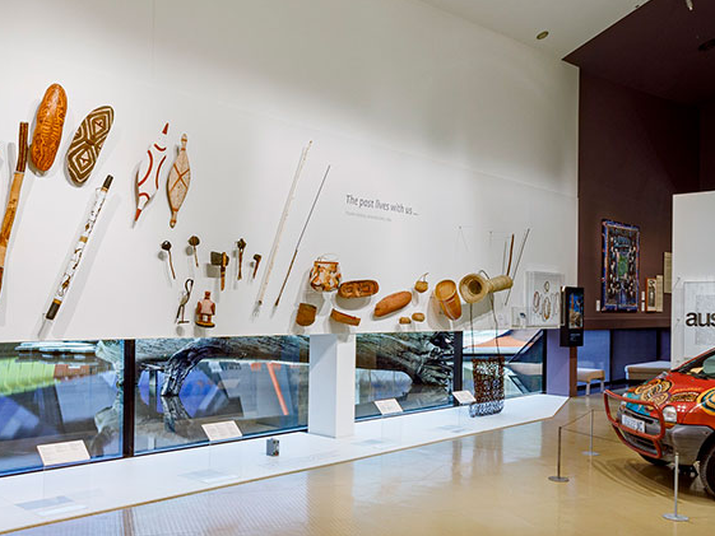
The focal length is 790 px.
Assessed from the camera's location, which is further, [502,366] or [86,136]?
[502,366]

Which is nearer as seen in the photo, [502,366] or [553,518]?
[553,518]

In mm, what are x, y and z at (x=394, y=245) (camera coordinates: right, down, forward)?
(361, -236, 7943)

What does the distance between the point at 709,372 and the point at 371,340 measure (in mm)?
3628

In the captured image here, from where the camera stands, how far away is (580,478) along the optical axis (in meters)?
6.48

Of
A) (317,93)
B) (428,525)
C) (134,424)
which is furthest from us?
(317,93)

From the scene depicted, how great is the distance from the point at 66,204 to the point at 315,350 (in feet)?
9.60

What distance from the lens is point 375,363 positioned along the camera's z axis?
8896 millimetres

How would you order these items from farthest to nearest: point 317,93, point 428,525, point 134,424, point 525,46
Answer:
point 525,46
point 317,93
point 134,424
point 428,525

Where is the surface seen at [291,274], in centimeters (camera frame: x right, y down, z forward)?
(-58, 5, 687)

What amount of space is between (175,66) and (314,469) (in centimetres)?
339

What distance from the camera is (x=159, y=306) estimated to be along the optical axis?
5832mm

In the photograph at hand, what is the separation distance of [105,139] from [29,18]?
959mm

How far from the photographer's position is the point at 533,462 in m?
7.06

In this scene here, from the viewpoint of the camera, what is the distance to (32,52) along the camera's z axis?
203 inches

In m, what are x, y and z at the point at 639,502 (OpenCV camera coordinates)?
(1.96, 1.63, 5.72)

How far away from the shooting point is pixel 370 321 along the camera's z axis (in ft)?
25.1

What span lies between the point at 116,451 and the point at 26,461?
28.0 inches

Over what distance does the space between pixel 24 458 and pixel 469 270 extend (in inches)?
203

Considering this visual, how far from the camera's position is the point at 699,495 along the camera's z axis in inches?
234

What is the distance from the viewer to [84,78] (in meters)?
5.37

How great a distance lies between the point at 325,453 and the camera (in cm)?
680

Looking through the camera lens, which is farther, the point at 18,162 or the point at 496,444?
the point at 496,444
